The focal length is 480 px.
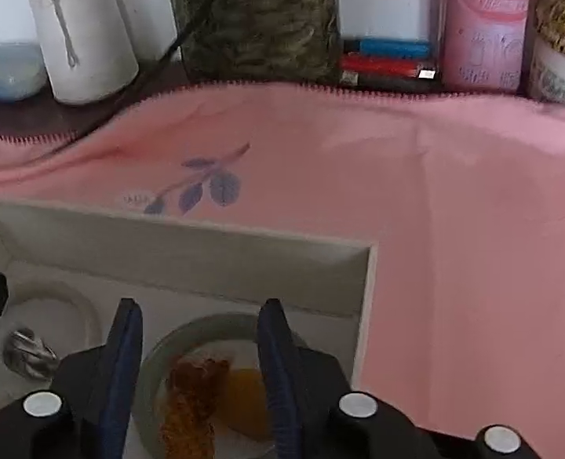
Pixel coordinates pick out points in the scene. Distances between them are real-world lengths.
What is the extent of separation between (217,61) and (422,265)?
0.600 ft

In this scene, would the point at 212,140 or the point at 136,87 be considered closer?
the point at 212,140

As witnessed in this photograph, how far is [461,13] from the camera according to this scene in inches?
10.64

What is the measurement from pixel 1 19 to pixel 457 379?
1.539 feet

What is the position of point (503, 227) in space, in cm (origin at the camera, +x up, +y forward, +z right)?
(-0.1, 22.6, 11.2)

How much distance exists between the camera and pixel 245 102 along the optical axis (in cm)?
28.1

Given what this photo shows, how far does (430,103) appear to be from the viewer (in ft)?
0.94

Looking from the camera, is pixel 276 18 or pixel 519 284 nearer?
pixel 519 284

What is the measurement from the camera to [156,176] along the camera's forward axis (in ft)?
0.89

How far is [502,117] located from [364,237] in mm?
127

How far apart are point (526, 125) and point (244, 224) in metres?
0.18

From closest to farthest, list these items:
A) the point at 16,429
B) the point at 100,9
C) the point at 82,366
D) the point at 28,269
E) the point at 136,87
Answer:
the point at 16,429
the point at 82,366
the point at 28,269
the point at 100,9
the point at 136,87

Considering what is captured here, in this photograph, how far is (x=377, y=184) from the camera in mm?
252

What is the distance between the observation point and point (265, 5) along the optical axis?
26.0cm

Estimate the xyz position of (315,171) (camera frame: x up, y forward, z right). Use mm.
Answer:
(32, 265, 19)

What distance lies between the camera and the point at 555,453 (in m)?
0.15

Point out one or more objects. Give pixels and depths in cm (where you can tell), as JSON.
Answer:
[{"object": "ring", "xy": [30, 352]}, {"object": "pink pen holder", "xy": [489, 4], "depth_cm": 25.5}, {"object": "green bangle", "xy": [210, 329]}, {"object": "amber bead bracelet", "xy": [194, 407]}]

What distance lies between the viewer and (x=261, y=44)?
278 millimetres
